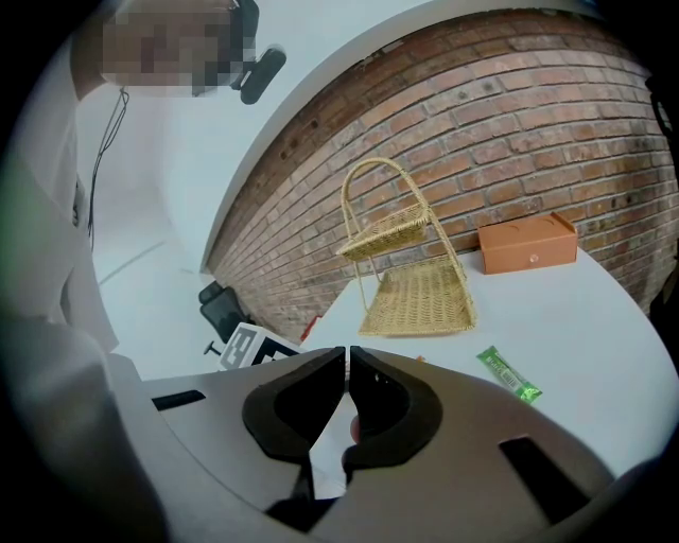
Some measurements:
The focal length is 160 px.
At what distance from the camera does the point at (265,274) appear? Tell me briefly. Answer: The camera is 111.5 centimeters from the point at (265,274).
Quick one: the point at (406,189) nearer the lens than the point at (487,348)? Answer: no
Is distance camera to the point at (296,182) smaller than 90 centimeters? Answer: yes
